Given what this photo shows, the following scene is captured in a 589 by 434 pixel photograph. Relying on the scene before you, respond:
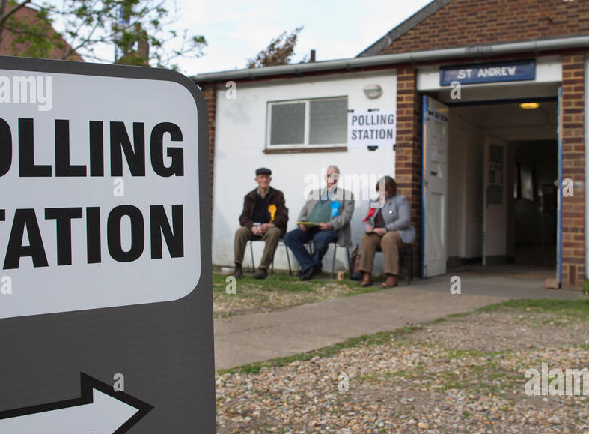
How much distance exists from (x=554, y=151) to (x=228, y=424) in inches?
614

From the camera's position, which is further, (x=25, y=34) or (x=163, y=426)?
(x=25, y=34)

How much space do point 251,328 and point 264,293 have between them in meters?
2.20

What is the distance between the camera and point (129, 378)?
1.39 m

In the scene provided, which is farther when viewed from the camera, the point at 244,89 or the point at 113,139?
the point at 244,89

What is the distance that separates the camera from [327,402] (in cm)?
338

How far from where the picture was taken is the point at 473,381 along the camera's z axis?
372 centimetres

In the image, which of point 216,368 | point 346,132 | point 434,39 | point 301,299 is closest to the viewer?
point 216,368

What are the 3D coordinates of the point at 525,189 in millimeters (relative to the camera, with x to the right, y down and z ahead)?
(6074, -732, 16201)

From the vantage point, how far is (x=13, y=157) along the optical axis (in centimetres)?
133

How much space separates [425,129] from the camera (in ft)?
30.8

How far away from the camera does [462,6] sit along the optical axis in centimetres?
1495

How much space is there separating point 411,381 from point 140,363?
8.71 ft

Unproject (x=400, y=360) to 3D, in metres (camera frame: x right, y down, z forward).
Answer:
(0.73, 0.99, 4.30)

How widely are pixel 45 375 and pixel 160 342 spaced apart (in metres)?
0.24

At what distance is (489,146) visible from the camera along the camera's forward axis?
1217 cm

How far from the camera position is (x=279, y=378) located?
153 inches

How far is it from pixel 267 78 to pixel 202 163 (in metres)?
9.43

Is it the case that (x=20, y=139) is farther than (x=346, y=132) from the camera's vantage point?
No

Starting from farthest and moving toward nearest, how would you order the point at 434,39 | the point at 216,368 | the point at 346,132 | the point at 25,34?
the point at 434,39, the point at 25,34, the point at 346,132, the point at 216,368

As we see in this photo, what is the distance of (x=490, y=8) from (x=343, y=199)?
27.0ft

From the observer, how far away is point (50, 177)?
1368 mm

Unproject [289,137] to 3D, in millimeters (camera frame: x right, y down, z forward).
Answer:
(-76, -1314, 10498)
